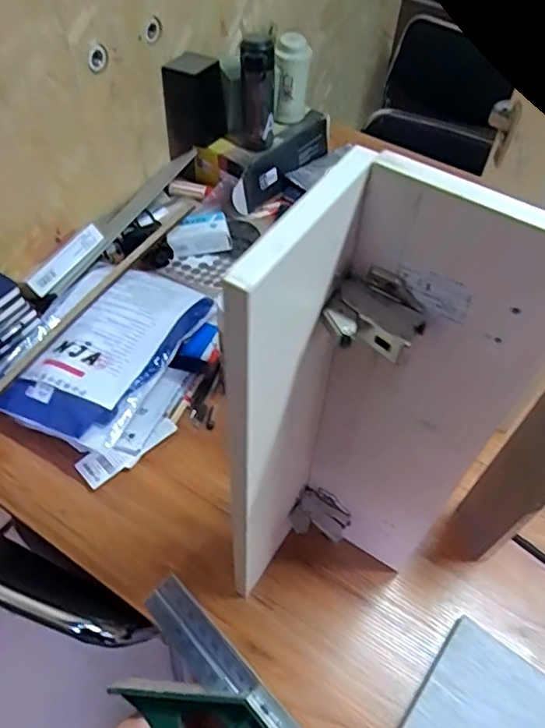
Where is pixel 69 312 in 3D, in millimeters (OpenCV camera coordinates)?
(-336, -86, 939)

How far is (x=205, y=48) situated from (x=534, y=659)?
4.155 ft

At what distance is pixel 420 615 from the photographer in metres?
0.749

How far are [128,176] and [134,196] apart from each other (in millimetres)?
45

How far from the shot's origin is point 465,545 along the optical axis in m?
0.788

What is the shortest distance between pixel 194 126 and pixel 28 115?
374 millimetres

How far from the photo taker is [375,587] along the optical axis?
0.771 meters

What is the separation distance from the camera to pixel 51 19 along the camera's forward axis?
898 millimetres

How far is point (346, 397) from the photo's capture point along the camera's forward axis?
574mm

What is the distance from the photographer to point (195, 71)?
1.094 meters

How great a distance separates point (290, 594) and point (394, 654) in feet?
0.491

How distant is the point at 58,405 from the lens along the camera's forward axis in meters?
0.844

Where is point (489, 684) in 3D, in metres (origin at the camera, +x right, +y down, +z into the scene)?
(0.260, 0.385, 0.681)

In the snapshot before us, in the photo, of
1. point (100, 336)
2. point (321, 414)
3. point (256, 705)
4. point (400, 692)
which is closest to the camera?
point (256, 705)

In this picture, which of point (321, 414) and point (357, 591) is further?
point (357, 591)

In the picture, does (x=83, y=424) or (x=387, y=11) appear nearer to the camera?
(x=83, y=424)

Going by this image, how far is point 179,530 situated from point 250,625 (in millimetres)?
160

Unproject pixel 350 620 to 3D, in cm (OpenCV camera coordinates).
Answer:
(10.3, 33.7, 74.6)

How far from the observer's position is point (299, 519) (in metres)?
0.736

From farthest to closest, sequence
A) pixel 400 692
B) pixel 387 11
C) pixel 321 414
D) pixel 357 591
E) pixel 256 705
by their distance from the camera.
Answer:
pixel 387 11 > pixel 357 591 > pixel 400 692 > pixel 321 414 > pixel 256 705

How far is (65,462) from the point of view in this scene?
846 mm

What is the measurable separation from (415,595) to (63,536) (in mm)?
498
